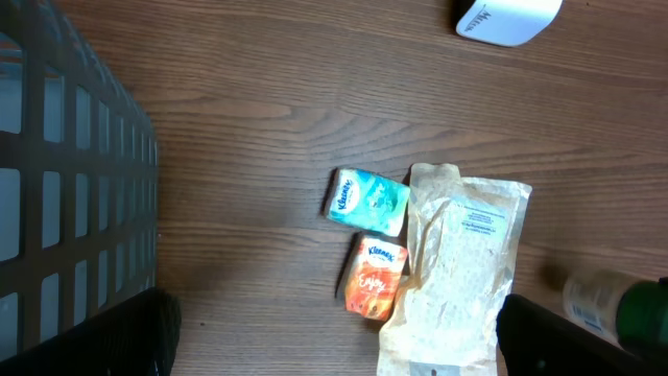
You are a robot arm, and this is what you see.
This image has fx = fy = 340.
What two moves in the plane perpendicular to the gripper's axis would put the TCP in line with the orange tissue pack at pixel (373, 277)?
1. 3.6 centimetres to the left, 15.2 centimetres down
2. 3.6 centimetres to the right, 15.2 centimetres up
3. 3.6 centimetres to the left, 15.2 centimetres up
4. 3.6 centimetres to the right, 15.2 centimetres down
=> 4
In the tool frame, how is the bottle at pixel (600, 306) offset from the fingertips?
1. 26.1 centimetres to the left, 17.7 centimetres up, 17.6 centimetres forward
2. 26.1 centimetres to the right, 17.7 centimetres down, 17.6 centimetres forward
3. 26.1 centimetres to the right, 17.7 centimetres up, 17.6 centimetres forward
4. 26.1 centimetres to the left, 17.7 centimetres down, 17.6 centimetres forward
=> 2
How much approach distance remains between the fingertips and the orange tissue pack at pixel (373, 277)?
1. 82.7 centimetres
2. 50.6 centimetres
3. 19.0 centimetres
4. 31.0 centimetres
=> 3
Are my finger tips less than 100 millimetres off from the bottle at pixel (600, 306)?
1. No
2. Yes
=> 1
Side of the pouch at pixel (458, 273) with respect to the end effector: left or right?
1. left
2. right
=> 2
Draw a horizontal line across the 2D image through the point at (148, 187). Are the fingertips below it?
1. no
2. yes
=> 2
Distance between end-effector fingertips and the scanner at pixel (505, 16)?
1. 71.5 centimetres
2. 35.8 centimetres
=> 2
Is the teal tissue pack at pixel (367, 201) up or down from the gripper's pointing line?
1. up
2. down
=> 2
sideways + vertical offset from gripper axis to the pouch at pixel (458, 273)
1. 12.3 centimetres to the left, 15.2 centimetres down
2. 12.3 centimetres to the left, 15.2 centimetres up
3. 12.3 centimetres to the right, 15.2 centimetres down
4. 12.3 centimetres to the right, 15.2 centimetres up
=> 3
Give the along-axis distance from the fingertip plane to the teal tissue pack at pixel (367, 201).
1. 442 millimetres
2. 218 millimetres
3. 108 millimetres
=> 2
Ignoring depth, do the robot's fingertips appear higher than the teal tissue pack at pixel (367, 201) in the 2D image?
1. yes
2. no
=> 2
